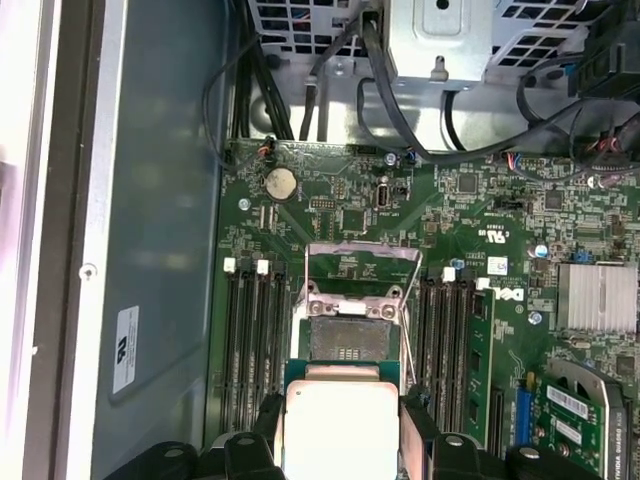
What's the range from the camera to the metal bracket at [440, 41]?
Answer: 18.2 cm
Say whether the finned heatsink at [599, 296] sits closer to the lens than the cpu at [340, 431] does.
Answer: no
Report the depth value at the coin battery at [281, 182].
Answer: 25.7 cm
Can you see whether the point at [133, 142] or the point at [594, 453] is farther from the camera?
Answer: the point at [594, 453]
Quick sanity check: the socket at [349, 335] more than 40 cm out from the camera?
Answer: no
Distance of the point at [590, 219] from camera < 10 cm?
Answer: no
